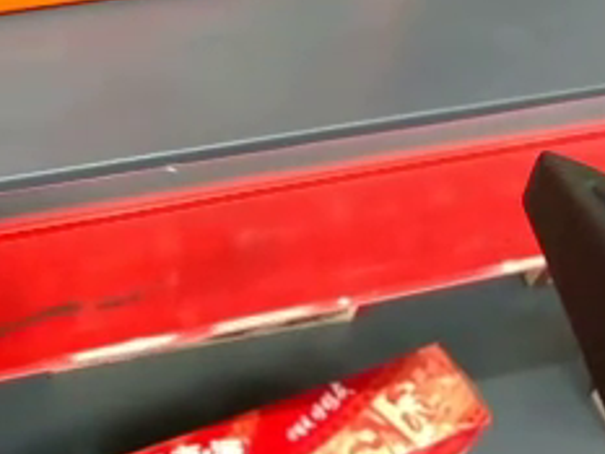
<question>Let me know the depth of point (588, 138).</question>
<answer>Around 24.9 centimeters.</answer>
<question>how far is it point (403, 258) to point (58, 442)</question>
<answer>Around 40.3 centimeters.</answer>
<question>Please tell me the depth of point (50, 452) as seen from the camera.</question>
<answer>Around 56.1 centimeters.</answer>
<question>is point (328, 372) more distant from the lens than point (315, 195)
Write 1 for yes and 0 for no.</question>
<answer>1</answer>
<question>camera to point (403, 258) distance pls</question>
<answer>Around 24.2 centimeters.</answer>
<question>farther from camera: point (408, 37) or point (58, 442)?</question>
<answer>Point (58, 442).</answer>
